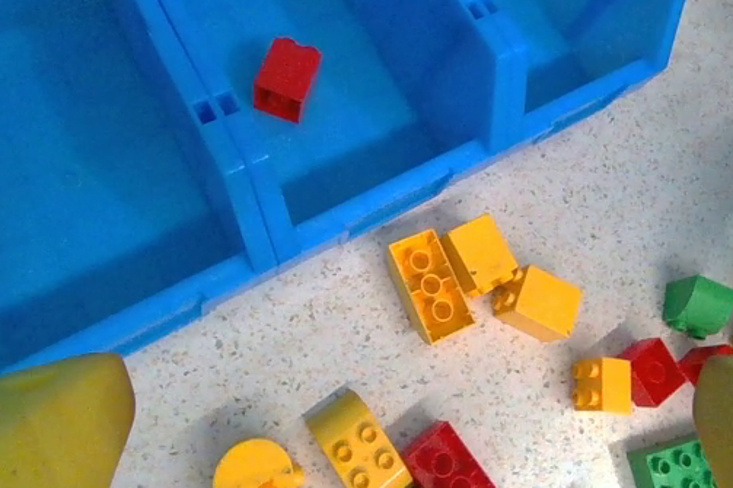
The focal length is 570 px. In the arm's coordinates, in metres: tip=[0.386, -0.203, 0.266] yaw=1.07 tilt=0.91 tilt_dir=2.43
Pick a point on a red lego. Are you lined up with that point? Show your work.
Red lego: at (286, 77)
Where the gripper would land if lowered vertically: (292, 413)
Gap right in the picture ≈ -0.024 m
Gap up in the picture ≈ 0.190 m
Picture right, in the arm's axes = (cos(yaw), sin(yaw)) = (cos(1.07), sin(1.07)) = (0.480, 0.877)
Picture up, in the arm's axes = (-sin(yaw), cos(yaw)) = (-0.877, 0.480)
Move = gap right · picture right + gap up · picture up = -0.024 · (0.480, 0.877) + 0.190 · (-0.877, 0.480) = (-0.178, 0.070) m
New position = tip + move = (0.386, -0.203) + (-0.178, 0.070) = (0.208, -0.133) m
Distance to move = √((-0.178)² + 0.070²) = 0.191 m
Lined up (within 0.02 m)? 0.191 ≥ 0.02, so no
